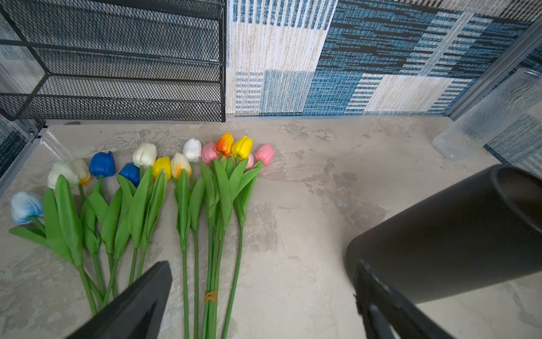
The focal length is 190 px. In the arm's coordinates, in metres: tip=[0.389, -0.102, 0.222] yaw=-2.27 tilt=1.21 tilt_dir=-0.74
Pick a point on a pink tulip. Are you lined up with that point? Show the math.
Pink tulip: at (266, 152)
Where the gripper would land if lowered vertically: (238, 320)
Gap right in the image ≈ 0.036 m
Gap up in the image ≈ 0.249 m
Image right, in the arm's axes = (cos(yaw), sin(yaw)) = (cos(-2.27), sin(-2.27)) = (-0.644, -0.765)
Image up, in the arm's axes = (-sin(yaw), cos(yaw)) = (0.765, -0.644)
Move = gap right × image right + gap up × image up = 0.036 × (-0.644, -0.765) + 0.249 × (0.765, -0.644) = (0.167, -0.188) m
New position = tip + move = (0.389, -0.102) + (0.167, -0.188) = (0.556, -0.290) m
Length of the move = √(0.167² + (-0.188)²) = 0.251 m
Lined up (within 0.02 m)? 0.251 ≥ 0.02, so no
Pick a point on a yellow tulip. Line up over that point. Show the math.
Yellow tulip: at (243, 145)
Where the gripper would land if lowered vertically: (238, 320)
Gap right in the image ≈ -0.010 m, ignoring height (the point only appears right of the landing spot because of the viewpoint)
Gap up in the image ≈ 0.229 m
Image right, in the arm's axes = (cos(yaw), sin(yaw)) = (cos(-2.27), sin(-2.27)) = (-0.644, -0.765)
Image up, in the arm's axes = (-sin(yaw), cos(yaw)) = (0.765, -0.644)
Move = gap right × image right + gap up × image up = -0.010 × (-0.644, -0.765) + 0.229 × (0.765, -0.644) = (0.182, -0.140) m
New position = tip + move = (0.389, -0.102) + (0.182, -0.140) = (0.571, -0.242) m
Length of the move = √(0.182² + (-0.140)²) = 0.230 m
Lined up before the move (within 0.02 m)? 0.230 ≥ 0.02, so no
